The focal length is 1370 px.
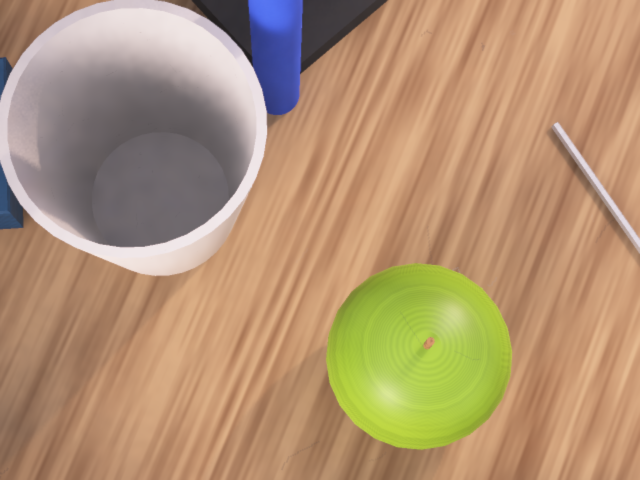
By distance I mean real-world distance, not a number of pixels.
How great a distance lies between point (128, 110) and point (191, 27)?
70 millimetres

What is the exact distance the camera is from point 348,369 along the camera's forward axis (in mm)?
434

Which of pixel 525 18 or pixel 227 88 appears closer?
pixel 227 88

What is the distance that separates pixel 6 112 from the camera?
1.300 feet

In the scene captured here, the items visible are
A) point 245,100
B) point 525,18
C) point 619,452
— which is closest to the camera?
point 245,100

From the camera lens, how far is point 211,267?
486 millimetres

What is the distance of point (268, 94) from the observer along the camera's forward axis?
1.558 feet

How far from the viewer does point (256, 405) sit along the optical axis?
47.6 centimetres

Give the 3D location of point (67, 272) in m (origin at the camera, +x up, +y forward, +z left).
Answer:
(-0.011, 0.484, 0.089)

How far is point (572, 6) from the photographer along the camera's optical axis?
20.03 inches

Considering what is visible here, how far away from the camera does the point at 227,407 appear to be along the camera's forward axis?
476 millimetres

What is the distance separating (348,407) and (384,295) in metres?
0.039

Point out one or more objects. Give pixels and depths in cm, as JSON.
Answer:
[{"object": "cup", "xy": [134, 133], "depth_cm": 48.7}]

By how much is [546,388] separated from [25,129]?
0.200 meters

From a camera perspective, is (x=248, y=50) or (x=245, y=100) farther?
(x=248, y=50)

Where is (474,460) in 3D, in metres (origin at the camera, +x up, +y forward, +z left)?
(-0.076, 0.474, -0.054)

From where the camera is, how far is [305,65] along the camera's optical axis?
49.6 centimetres

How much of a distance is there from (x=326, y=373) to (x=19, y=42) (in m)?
0.165
